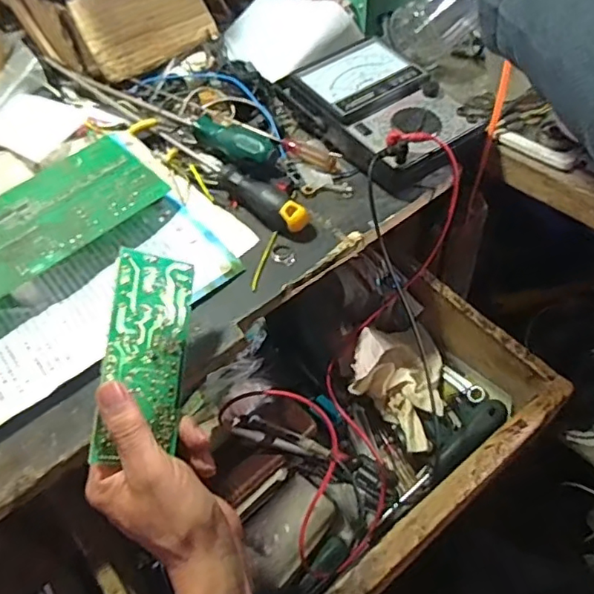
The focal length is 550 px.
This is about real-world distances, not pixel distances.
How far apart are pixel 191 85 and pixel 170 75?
1.11 inches

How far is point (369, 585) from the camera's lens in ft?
1.30

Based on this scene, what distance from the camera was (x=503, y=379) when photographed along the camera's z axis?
0.54 metres

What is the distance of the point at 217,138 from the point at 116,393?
28.2 centimetres

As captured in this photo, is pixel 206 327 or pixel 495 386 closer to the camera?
pixel 206 327

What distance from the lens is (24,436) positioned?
0.39m

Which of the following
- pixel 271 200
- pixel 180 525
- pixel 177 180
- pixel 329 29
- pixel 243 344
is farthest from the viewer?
pixel 329 29

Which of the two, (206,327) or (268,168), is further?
(268,168)

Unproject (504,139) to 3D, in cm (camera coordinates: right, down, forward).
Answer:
(19.6, -14.9, 52.3)

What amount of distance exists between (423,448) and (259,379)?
17.7 cm

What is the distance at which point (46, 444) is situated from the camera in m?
0.39

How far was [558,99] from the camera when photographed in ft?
1.20

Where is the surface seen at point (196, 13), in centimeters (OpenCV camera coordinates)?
(-11.0, -31.1, 60.9)

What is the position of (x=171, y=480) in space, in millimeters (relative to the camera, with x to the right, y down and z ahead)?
(-76, 111, 335)

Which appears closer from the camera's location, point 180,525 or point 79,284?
point 180,525

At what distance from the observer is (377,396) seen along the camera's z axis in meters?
0.56

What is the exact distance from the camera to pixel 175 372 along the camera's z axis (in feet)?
1.25

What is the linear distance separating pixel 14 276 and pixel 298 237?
234 millimetres

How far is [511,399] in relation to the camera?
541 mm

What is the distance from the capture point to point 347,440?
56.5 centimetres

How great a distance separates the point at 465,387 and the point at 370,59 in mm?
345

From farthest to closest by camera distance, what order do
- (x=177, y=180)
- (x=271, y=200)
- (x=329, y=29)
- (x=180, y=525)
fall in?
(x=329, y=29) → (x=177, y=180) → (x=271, y=200) → (x=180, y=525)

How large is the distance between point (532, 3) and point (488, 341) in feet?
0.93
